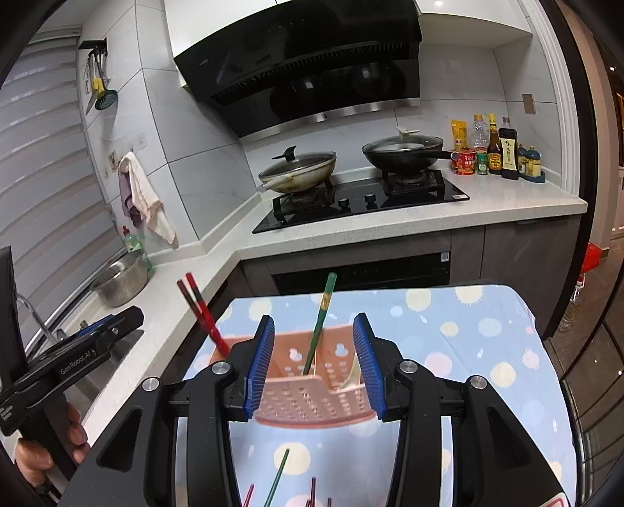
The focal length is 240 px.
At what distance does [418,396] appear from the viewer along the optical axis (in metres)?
0.061

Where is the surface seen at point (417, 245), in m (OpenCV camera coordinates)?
(0.303, -0.048, 0.662)

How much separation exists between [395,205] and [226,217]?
2.195ft

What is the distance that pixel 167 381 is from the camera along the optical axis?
0.415 m

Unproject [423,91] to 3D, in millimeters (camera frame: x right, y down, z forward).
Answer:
(518, -805, 838)

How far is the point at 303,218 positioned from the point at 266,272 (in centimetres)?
22.1

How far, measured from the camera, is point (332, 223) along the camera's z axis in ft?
2.425

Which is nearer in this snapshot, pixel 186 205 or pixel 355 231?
pixel 355 231

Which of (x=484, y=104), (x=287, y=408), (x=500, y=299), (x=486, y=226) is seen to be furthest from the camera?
(x=484, y=104)

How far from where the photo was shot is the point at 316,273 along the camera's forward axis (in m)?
0.777

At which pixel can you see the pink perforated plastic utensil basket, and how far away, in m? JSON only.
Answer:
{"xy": [308, 394], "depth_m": 0.235}

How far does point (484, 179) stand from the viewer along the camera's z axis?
0.778 metres

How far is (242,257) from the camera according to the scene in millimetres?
773

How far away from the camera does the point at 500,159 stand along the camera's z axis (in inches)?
28.87

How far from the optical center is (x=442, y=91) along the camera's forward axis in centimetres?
81.2

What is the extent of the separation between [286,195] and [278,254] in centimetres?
30.3

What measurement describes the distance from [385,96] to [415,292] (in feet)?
2.863

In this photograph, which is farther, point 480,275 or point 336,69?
point 336,69
